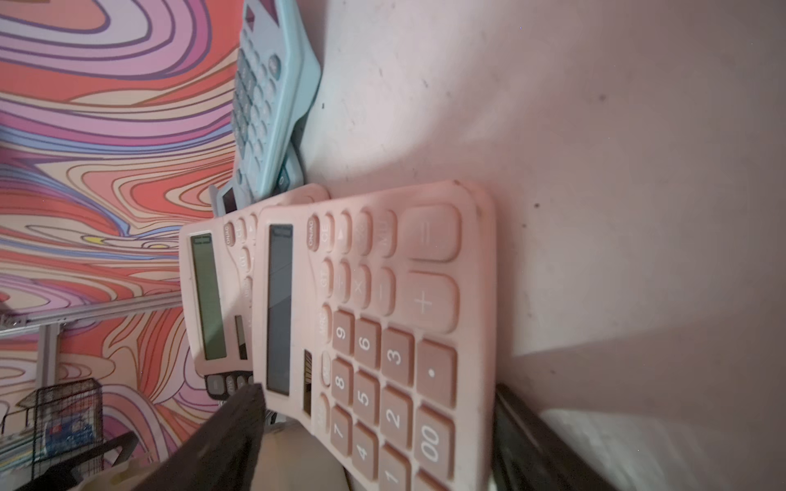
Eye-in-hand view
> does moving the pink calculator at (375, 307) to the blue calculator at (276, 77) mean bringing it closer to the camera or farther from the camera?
farther
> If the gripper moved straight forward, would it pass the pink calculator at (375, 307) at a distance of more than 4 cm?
no
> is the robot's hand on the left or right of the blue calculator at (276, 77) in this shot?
right
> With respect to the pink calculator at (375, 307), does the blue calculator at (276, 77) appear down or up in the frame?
up
